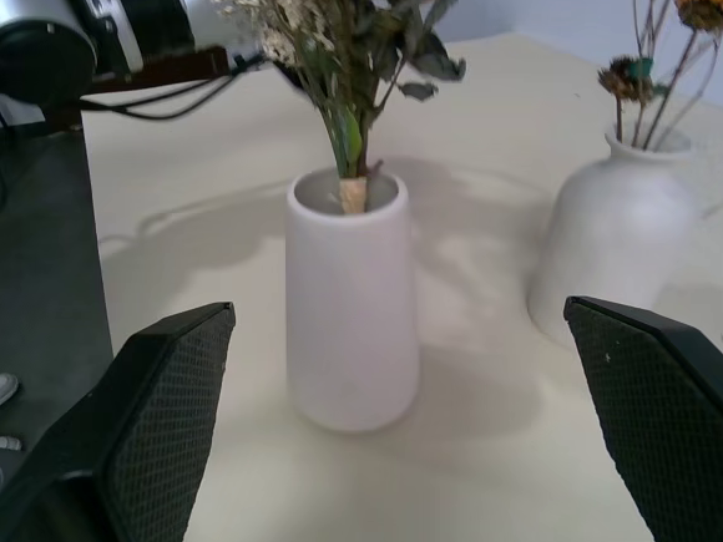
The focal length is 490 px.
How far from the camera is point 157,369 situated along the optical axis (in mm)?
68

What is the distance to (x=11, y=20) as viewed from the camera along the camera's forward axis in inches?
9.54

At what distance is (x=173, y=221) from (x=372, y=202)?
10.48 inches

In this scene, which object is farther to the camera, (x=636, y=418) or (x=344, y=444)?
(x=344, y=444)

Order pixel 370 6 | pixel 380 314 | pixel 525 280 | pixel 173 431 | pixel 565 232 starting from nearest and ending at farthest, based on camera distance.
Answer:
pixel 173 431
pixel 370 6
pixel 380 314
pixel 565 232
pixel 525 280

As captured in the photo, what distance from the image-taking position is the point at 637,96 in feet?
0.877

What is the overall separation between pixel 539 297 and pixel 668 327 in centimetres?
27.6

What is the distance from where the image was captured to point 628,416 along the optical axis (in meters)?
0.079

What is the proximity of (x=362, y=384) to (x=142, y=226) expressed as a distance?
0.948ft

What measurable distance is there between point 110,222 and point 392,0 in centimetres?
36.2

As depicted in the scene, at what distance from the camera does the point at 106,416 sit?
0.199 ft

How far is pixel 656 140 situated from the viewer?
0.914 feet

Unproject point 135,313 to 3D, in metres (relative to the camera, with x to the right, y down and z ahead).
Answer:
(-0.164, 0.031, 0.356)

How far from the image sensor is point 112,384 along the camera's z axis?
6.6cm

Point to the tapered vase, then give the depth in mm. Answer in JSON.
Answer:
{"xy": [349, 309], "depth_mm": 230}

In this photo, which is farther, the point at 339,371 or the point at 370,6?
the point at 339,371

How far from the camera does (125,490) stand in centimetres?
5.8

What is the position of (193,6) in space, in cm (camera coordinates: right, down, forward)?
(-10.1, -16.0, 29.4)
